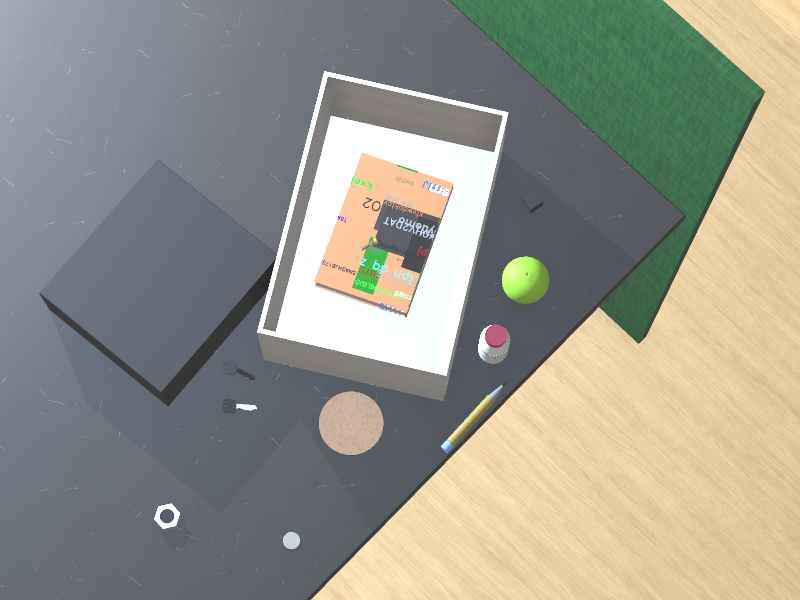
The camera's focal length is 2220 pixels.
### What's the z-distance of the book at 398,231 from the camera, in metres? Round it. Digits only.
3.2

### Could you figure out which of the coaster at 351,423 and the spot at 639,333 is farther away?
spot at 639,333

### Can you tell me which is farther away, the spot at 758,538 or the spot at 300,325?
spot at 758,538

### Using depth, how far is the spot at 300,325 from the book at 398,231, in metres? Round it. Digits only.
0.2

### What's the range from the camera to the key at 234,406, in metres? Round it. Digits only.
3.1

### how far is it the marker at 471,420 to the key at 234,406
Use metres. Round it. Digits only.
0.3

### Tell me the distance from the viewpoint to the marker at 471,420. Use metres. Round it. Digits only.
3.1

### Quick one: depth of the spot at 373,128, in metres? Round it. Digits only.
3.2

